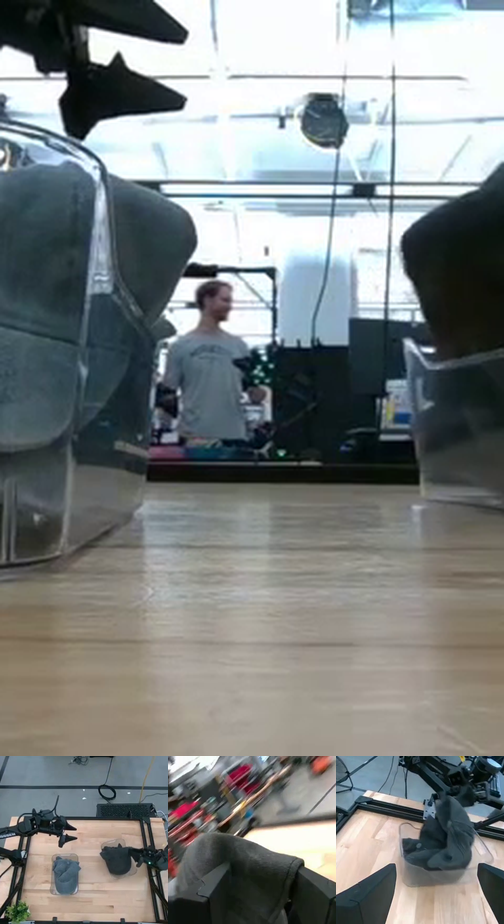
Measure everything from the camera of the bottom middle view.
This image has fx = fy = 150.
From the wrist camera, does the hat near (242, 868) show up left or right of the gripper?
left
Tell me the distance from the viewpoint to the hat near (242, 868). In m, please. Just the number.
0.098
